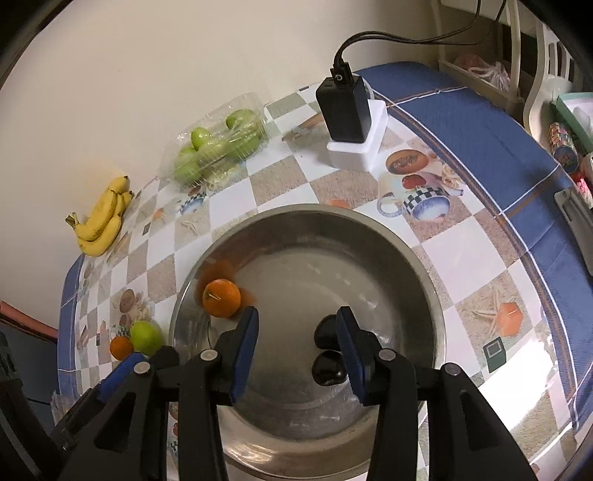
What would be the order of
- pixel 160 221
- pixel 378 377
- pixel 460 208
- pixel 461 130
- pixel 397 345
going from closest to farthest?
pixel 378 377 < pixel 397 345 < pixel 460 208 < pixel 461 130 < pixel 160 221

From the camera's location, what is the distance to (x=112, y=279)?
13.22 inches

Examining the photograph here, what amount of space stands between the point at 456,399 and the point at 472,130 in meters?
0.32

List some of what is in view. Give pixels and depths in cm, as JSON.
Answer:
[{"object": "white box", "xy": [353, 155], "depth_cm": 21.7}, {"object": "steel bowl", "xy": [308, 211], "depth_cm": 19.5}]

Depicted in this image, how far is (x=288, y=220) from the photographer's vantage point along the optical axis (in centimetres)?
20.6

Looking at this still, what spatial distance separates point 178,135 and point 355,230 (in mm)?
380

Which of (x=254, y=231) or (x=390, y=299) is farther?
(x=254, y=231)

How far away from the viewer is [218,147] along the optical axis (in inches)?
10.90

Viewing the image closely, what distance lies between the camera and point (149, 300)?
27.0 centimetres

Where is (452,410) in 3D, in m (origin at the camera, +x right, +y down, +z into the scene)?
(0.048, 0.048, 0.044)

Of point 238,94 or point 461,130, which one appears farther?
point 238,94

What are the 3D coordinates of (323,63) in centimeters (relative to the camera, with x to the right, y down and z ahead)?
(5.6, -37.7, 32.7)

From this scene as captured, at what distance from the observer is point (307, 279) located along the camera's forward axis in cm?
20.4

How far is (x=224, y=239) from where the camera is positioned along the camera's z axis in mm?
215

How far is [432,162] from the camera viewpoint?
0.21m

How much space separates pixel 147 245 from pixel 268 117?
30.6 centimetres

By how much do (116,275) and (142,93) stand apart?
35.5cm

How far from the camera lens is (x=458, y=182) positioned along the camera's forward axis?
0.609 ft
